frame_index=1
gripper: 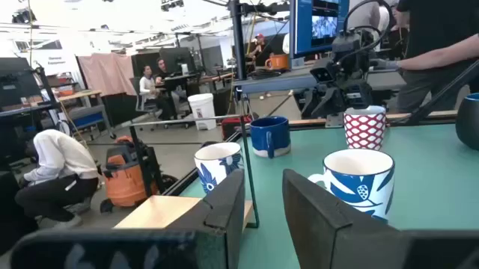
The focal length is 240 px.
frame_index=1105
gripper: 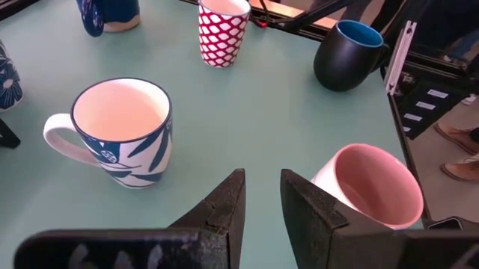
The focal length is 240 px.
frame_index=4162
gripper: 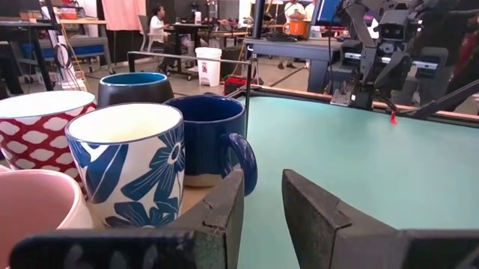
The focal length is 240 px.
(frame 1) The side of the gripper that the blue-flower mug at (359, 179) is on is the right.
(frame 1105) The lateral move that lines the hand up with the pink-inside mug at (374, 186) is 153mm to the right.
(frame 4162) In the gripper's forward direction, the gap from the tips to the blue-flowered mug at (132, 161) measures 53mm.
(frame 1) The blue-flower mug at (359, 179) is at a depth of 275mm.
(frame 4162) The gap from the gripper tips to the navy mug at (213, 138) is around 159mm.
